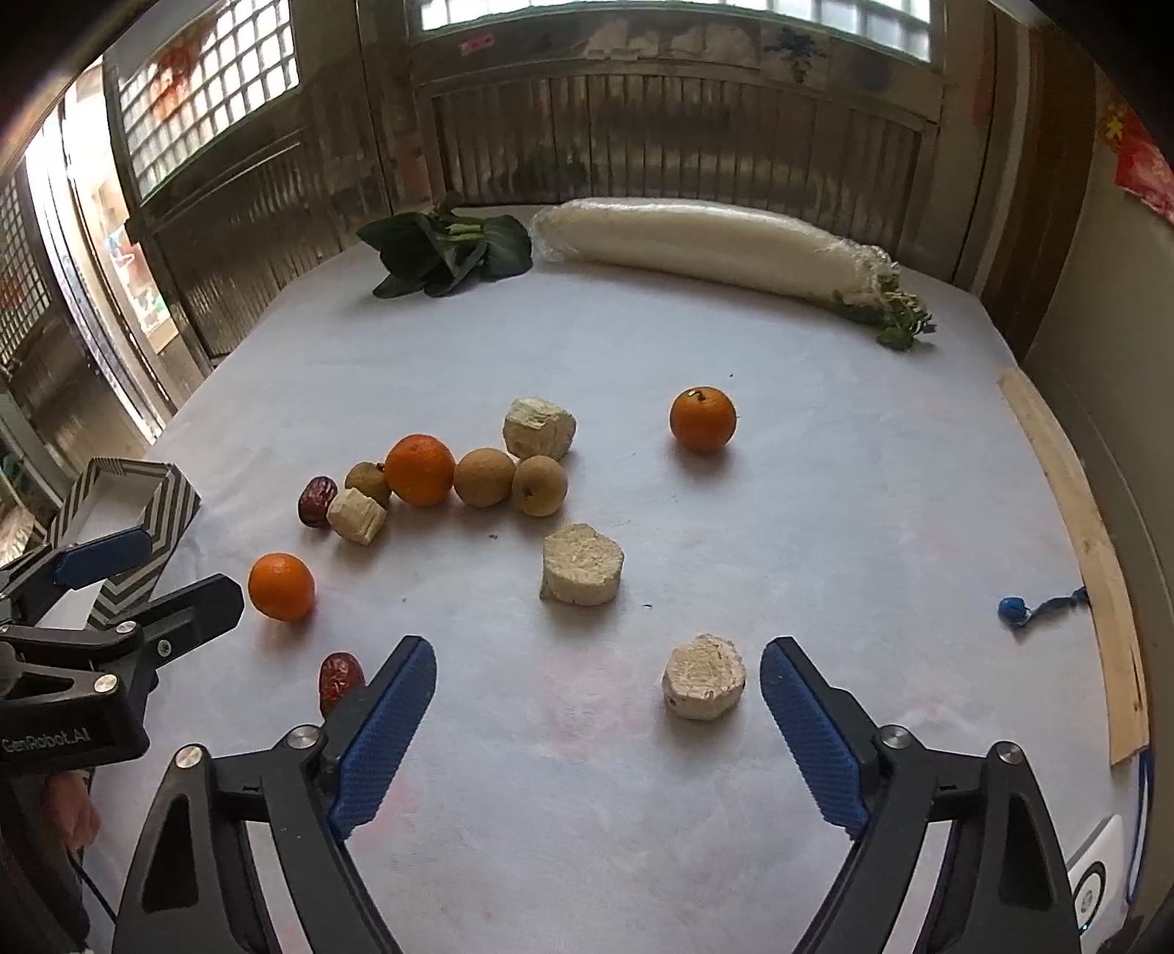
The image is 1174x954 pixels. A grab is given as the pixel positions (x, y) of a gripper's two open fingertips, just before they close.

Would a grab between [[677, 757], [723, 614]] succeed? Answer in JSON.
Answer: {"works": true}

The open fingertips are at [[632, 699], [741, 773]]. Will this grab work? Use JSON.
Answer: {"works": false, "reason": "slips"}

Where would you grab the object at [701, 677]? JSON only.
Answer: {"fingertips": [[641, 647], [760, 720]]}

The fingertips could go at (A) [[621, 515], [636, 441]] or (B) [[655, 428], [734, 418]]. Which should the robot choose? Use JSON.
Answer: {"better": "B", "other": "misses"}

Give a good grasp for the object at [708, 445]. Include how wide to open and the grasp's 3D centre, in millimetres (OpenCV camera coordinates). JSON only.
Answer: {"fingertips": [[640, 418], [762, 448]], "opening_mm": 63, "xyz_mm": [55, -44, 217]}

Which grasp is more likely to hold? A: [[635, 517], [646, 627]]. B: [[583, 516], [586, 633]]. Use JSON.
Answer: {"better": "B", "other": "slips"}

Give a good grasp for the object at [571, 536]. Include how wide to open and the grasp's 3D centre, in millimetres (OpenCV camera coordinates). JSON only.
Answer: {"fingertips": [[519, 578], [649, 561]], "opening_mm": 52, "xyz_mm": [-2, 20, 178]}

